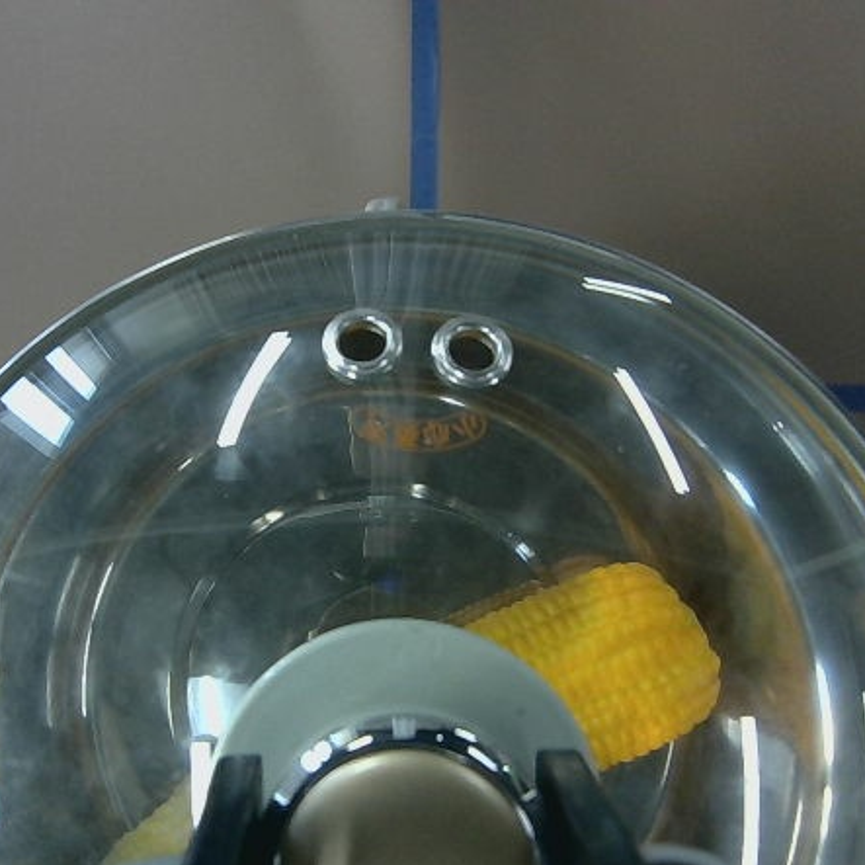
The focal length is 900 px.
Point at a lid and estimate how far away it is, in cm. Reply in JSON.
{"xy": [125, 453], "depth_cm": 24.1}
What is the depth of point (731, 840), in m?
0.234
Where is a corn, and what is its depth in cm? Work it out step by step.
Pixel: (612, 639)
Edge pixels: (547, 588), (687, 729)
Span in the image = √((687 - 547)² + (729 - 588)²) = 199 px
Physical span ≈ 5.0 cm
Distance from the camera = focal length × physical span / span in the image = 900 × 5.0 / 199 = 22.6 cm
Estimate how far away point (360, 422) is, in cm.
25.3
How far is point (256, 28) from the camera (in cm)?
35.3
